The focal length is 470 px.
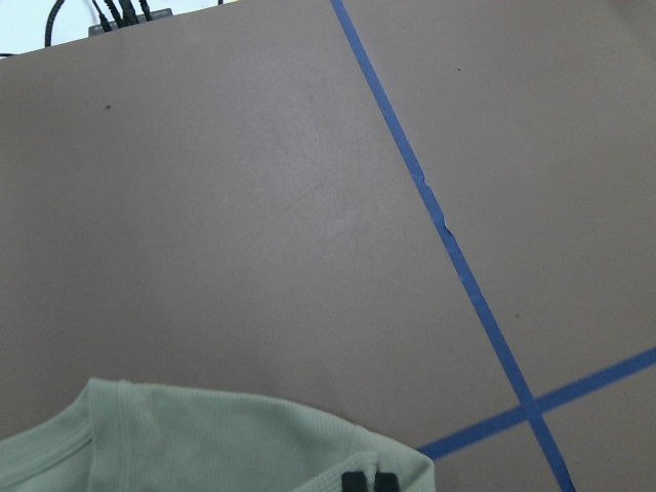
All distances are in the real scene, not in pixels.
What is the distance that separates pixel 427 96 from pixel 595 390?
254 millimetres

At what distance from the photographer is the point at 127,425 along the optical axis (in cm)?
29.5

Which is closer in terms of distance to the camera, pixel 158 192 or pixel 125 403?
pixel 125 403

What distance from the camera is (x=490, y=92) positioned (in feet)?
1.317

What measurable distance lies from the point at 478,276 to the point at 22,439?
31.6cm

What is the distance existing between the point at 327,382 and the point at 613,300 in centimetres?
21.2

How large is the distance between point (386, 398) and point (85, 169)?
27.9 cm

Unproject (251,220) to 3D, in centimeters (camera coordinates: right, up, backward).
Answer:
(-5.7, 1.7, -35.0)

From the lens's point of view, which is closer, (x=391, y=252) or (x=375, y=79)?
(x=391, y=252)

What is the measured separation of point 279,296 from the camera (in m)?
0.330

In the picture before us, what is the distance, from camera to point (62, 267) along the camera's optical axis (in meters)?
0.333

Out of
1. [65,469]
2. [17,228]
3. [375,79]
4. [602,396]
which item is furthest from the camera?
[375,79]

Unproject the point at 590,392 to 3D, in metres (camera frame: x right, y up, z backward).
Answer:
(0.174, -0.098, -0.314)

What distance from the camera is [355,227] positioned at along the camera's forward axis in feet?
1.154

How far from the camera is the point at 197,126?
1.247 ft

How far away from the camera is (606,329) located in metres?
0.330

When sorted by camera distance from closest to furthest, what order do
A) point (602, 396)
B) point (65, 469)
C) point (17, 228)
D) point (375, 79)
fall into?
point (65, 469) < point (602, 396) < point (17, 228) < point (375, 79)

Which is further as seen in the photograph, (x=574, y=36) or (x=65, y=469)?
(x=574, y=36)

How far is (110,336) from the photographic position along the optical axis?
1.038 feet

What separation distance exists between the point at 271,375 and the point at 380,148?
0.634 ft

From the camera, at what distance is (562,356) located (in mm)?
322

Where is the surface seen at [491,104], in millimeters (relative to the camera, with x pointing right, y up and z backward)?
(136, 118, -397)

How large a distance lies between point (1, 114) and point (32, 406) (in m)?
0.234
